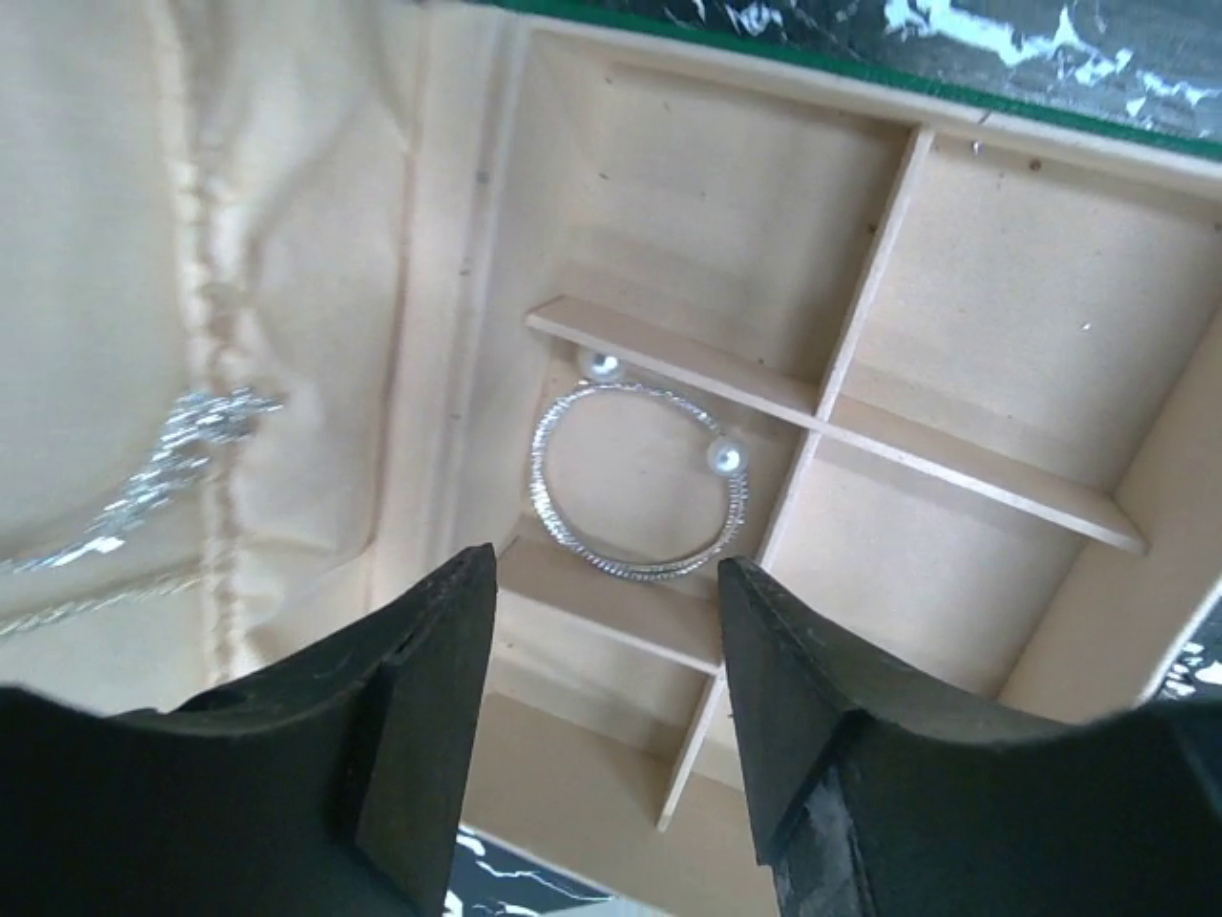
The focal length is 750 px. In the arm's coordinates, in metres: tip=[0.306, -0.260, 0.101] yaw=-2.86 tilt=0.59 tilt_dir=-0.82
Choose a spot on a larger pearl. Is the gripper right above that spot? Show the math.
Larger pearl: at (728, 453)
Going straight down, the gripper lands at: (688, 436)
Error right in the image ≈ 0.012 m
Error up in the image ≈ -0.004 m
Image right, in the arm's axes = (cos(yaw), sin(yaw)) = (cos(-2.86), sin(-2.86)) = (-0.961, -0.278)
Image up, in the arm's axes = (-sin(yaw), cos(yaw)) = (0.278, -0.961)
Move = error right · image right + error up · image up = 0.012 · (-0.961, -0.278) + (-0.004) · (0.278, -0.961) = (-0.013, 0.001) m
New position = tip + move = (0.306, -0.260) + (-0.013, 0.001) = (0.293, -0.259) m
Length of the move = √((-0.013)² + 0.001²) = 0.013 m
Lined up (within 0.02 m)? 0.013 < 0.02, so yes
